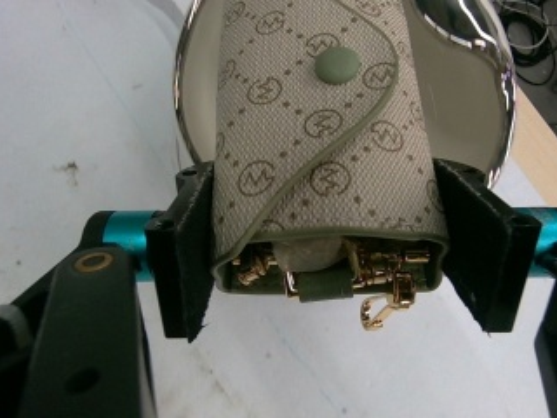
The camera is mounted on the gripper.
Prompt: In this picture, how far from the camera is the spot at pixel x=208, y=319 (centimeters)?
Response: About 19.1 cm.

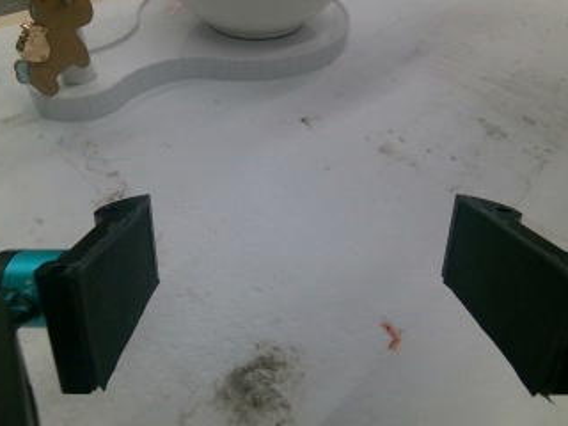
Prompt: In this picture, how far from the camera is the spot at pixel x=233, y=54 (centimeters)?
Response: About 26.3 cm.

